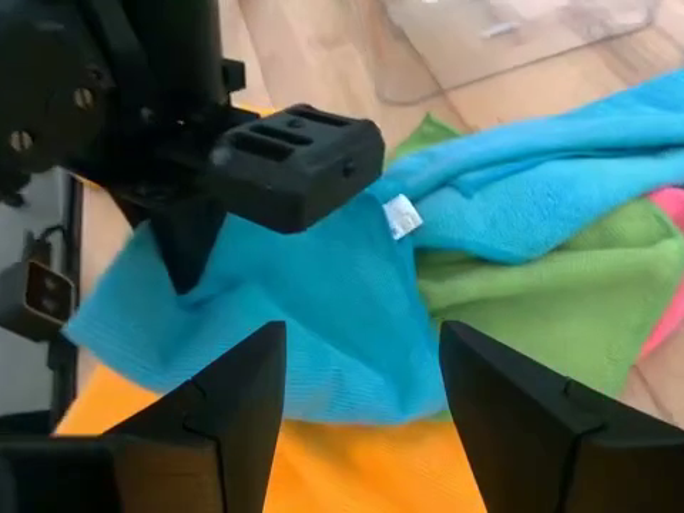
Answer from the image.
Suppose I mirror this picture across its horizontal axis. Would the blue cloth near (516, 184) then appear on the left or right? right
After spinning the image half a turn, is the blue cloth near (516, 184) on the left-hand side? yes
